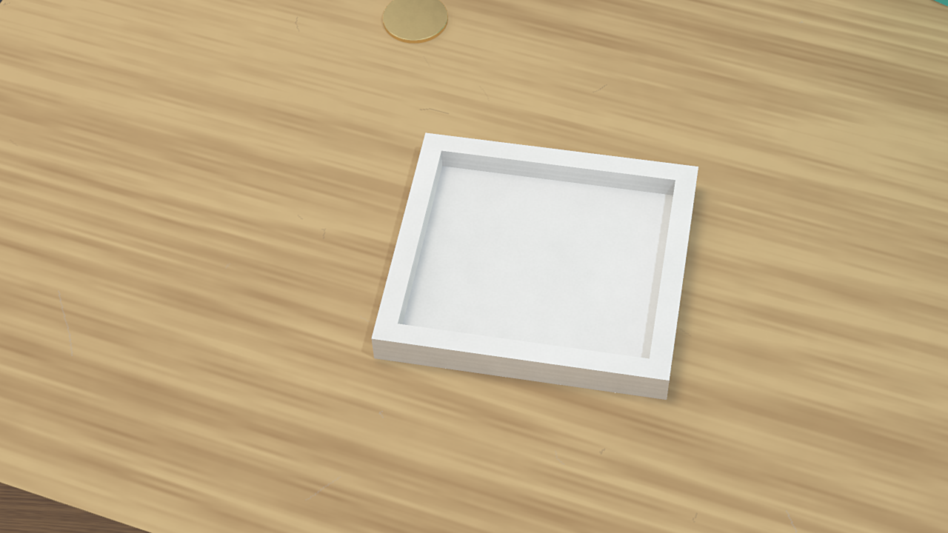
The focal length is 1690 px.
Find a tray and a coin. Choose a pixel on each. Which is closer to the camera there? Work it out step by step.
Tray: at (539, 266), depth ≈ 54.5 cm
Coin: at (415, 20), depth ≈ 61.3 cm
Comparison: 54.5 < 61.3
Closer to the camera: tray
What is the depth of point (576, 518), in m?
0.495
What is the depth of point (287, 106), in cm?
59.3
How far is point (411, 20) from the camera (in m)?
0.613
